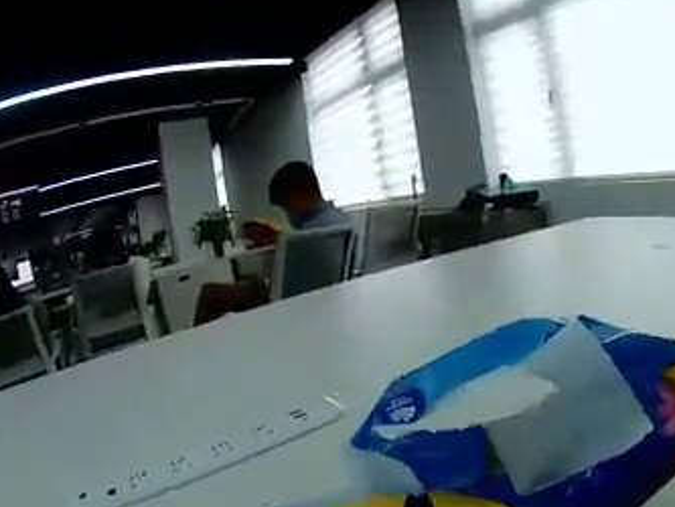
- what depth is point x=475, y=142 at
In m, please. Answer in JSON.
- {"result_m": 2.841}
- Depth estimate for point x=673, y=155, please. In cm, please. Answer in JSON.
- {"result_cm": 158.4}
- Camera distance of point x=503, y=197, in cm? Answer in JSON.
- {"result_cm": 225.2}
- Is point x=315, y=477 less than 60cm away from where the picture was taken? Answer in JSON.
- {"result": true}
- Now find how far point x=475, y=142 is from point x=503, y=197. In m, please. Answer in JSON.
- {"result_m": 0.753}
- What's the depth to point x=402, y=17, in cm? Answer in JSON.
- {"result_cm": 333.1}
